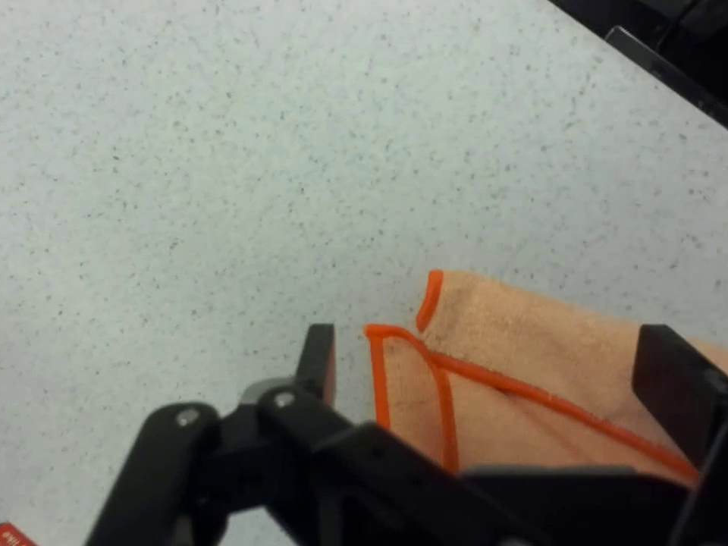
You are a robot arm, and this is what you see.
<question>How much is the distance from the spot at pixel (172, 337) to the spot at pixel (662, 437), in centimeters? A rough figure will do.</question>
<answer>Approximately 22 cm.</answer>
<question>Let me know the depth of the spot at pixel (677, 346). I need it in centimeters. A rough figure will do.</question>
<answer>The spot at pixel (677, 346) sits about 14 cm away.</answer>
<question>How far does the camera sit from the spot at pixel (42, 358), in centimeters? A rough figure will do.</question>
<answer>Around 29 cm.</answer>
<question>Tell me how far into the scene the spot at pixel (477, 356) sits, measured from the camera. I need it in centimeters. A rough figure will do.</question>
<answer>23 cm.</answer>
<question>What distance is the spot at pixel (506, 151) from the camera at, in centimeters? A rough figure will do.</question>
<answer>It's roughly 22 cm from the lens.</answer>
